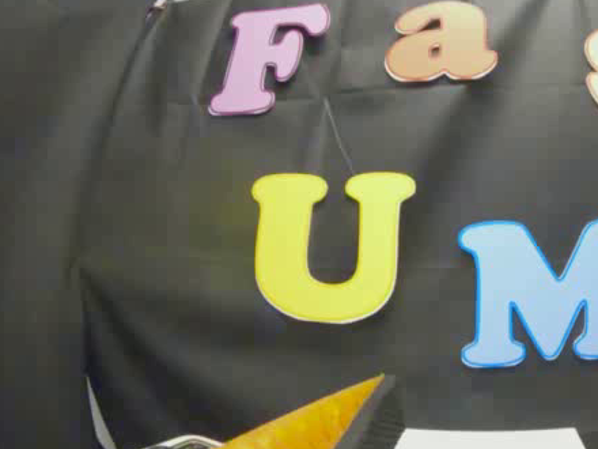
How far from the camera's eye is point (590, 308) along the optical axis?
633 millimetres

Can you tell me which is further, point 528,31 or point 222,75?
point 222,75

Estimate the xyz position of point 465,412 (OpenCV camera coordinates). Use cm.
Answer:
(26.5, 40.2, 69.4)

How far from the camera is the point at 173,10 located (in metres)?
1.16

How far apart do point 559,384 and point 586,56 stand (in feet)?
2.51

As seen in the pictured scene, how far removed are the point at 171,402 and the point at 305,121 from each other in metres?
0.77

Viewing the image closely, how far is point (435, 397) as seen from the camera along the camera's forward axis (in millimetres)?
718

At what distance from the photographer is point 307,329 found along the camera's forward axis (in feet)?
2.69

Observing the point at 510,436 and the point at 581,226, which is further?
the point at 581,226

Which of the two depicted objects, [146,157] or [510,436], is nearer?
[510,436]

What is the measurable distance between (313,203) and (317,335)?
286mm

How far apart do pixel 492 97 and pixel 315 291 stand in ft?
1.83

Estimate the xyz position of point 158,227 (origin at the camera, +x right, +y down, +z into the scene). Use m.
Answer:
(-0.334, 0.016, 0.978)

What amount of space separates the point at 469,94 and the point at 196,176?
63.2cm

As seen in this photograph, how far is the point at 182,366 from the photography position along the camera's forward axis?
89.9 centimetres

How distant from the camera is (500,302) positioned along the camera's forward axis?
70.4 cm

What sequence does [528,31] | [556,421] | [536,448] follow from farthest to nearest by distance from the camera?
[528,31], [556,421], [536,448]

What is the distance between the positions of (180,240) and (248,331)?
26.6 centimetres

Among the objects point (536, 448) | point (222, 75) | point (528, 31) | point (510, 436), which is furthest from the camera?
point (222, 75)

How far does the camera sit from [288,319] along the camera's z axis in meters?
0.84

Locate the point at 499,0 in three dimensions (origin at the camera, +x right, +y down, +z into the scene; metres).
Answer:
(0.409, -0.581, 0.786)

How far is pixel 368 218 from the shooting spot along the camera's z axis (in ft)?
2.67

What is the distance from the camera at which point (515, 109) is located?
2.440ft
